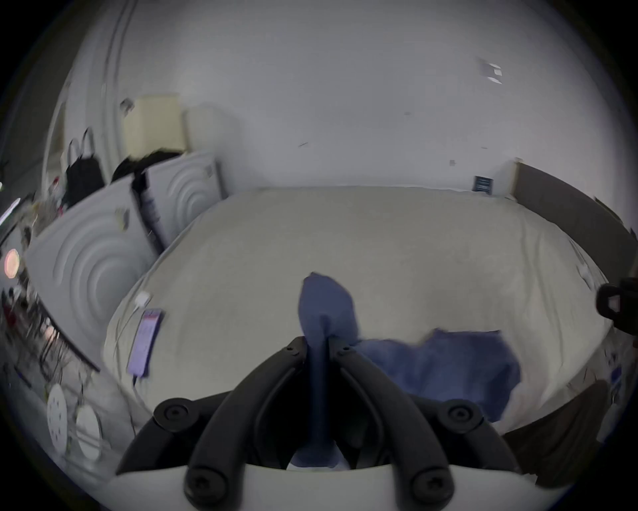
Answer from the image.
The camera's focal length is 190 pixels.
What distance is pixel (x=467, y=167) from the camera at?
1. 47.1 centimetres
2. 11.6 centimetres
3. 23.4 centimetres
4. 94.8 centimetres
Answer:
4
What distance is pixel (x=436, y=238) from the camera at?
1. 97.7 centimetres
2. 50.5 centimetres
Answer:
2
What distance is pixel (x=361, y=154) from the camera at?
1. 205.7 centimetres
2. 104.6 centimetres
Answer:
2
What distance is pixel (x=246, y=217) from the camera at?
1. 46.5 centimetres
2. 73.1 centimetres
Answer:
2
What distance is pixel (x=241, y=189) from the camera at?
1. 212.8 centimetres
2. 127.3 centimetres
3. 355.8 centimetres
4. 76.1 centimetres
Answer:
2
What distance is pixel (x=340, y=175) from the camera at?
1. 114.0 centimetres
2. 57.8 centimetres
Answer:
1
